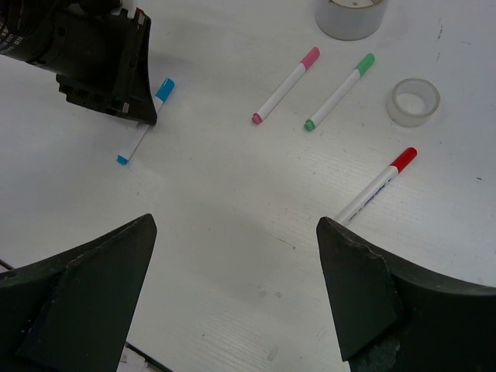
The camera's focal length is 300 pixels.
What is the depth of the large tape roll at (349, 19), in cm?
35.8
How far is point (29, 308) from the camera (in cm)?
6.5
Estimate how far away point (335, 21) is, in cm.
35.9
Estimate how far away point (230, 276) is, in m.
0.30
